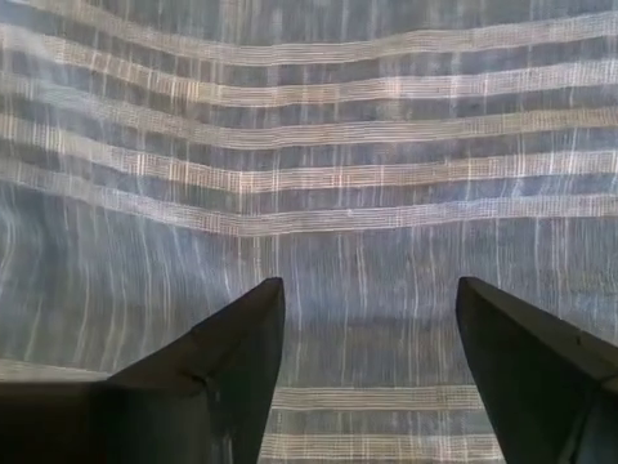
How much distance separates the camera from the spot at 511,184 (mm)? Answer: 156mm
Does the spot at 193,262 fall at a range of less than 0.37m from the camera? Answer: yep
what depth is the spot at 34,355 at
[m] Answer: 0.17m
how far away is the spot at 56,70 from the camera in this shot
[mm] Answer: 167mm
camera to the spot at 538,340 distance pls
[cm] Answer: 7cm
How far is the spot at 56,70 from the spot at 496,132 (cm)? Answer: 17cm
